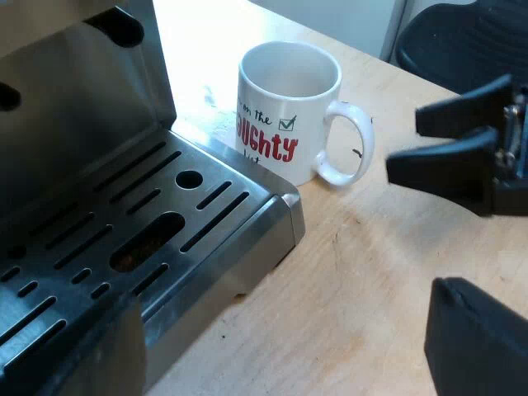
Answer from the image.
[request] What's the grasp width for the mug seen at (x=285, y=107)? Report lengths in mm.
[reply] 103 mm
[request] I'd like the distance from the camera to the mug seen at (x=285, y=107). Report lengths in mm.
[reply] 364 mm
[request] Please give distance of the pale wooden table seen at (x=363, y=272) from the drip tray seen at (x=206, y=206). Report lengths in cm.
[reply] 13 cm
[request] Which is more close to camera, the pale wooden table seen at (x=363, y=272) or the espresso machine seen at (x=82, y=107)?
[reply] the espresso machine
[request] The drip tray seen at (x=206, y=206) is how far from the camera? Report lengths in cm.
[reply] 33 cm
